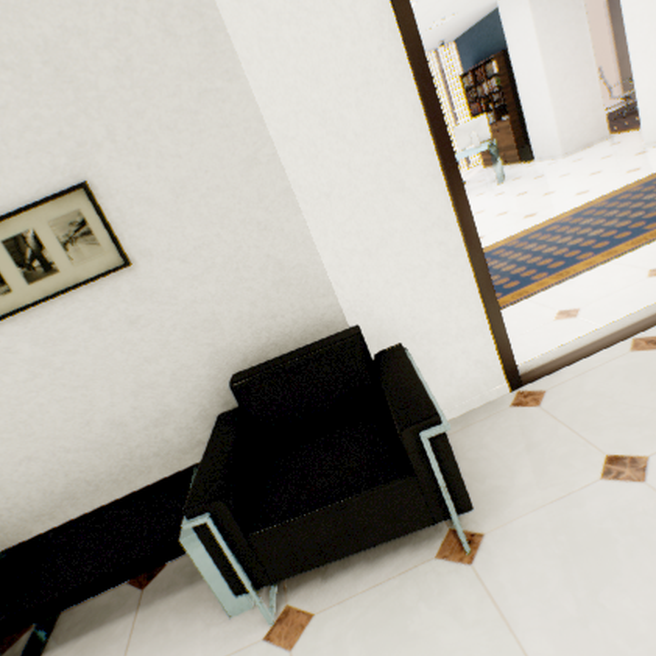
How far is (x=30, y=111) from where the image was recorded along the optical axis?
217cm

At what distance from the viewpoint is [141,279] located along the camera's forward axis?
2.39 metres

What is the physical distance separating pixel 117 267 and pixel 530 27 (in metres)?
9.34

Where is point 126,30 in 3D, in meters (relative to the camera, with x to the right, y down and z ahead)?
(-0.83, -1.22, 2.15)

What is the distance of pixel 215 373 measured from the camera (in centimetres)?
256

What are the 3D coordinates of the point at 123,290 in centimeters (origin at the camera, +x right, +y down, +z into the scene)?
(-96, -17, 239)

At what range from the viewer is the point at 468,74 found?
1193cm

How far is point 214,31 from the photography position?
2.19 meters

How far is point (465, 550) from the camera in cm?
189

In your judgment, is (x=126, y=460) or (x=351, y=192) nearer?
(x=351, y=192)

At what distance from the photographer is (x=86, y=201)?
7.45 ft

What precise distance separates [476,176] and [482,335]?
9.98 meters

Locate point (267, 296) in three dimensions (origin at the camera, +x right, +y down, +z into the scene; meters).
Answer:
(-0.30, -0.15, 2.50)

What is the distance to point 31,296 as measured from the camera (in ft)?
7.66

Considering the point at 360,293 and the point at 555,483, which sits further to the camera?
the point at 360,293

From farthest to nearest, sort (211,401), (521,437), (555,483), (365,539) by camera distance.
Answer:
(211,401)
(521,437)
(555,483)
(365,539)

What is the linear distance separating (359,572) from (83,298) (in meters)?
1.75

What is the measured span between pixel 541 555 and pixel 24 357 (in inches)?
94.6

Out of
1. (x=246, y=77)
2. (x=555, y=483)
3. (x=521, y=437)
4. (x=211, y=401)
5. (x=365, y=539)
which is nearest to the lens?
(x=365, y=539)

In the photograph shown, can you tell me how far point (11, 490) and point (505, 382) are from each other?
269 centimetres

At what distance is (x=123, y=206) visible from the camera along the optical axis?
90.8 inches

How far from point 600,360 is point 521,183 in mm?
6799
